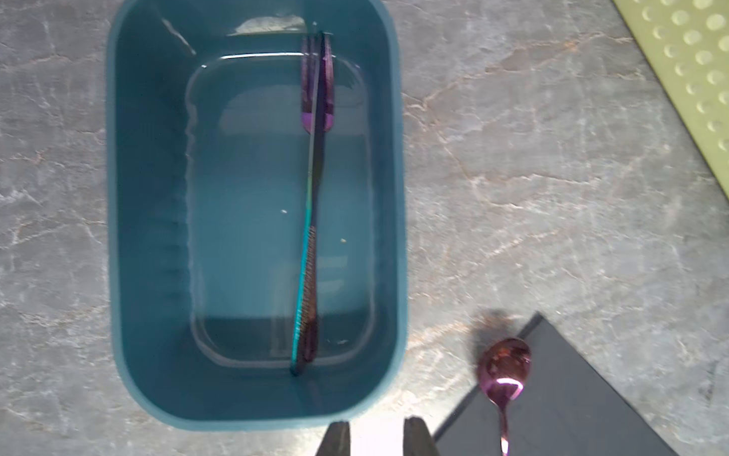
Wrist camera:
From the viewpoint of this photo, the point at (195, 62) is 24.7 cm away.
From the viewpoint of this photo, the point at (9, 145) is 26.0 cm away.
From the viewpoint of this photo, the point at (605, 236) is 26.0 cm away.
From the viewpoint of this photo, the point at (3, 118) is 26.2 cm away.
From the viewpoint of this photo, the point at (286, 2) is 22.5 cm away.
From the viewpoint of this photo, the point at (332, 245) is 25.2 cm away.
